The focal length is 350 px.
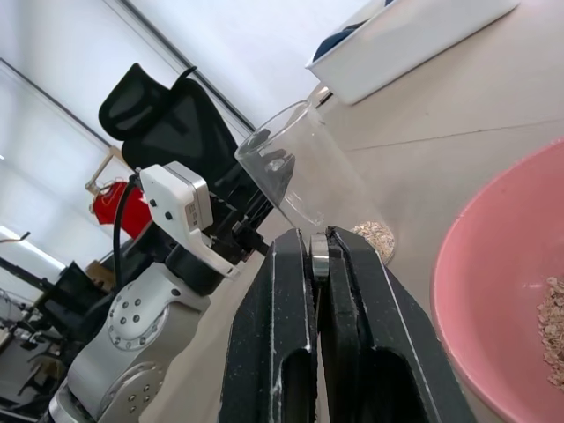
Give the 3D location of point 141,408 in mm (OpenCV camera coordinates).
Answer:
(-97, 140, 248)

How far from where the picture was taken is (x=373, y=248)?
8.0cm

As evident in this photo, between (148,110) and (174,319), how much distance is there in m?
1.06

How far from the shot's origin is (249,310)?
0.218ft

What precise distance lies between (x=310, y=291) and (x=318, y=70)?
18.97 inches

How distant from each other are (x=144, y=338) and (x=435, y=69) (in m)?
0.42

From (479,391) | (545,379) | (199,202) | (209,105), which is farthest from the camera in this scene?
(209,105)

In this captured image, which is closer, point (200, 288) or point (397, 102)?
point (200, 288)

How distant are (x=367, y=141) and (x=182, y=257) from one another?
0.27 metres

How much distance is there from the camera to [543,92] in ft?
0.85

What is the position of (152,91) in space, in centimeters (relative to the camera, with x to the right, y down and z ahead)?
(-39.6, -38.5, 110.4)

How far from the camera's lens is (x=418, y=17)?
0.40 metres

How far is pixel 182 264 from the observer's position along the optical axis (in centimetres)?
25.8

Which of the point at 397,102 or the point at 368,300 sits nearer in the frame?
the point at 368,300

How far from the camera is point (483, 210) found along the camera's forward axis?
0.523 feet

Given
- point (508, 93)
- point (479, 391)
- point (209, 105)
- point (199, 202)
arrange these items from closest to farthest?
point (479, 391)
point (199, 202)
point (508, 93)
point (209, 105)

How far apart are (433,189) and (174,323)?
0.723 ft

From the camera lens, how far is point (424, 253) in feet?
0.77

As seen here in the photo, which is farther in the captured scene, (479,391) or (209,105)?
(209,105)

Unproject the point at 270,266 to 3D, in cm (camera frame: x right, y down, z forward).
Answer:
(-0.2, 1.2, 7.5)

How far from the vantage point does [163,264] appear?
268 mm

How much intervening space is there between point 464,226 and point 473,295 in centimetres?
3.1

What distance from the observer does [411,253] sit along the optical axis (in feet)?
0.80
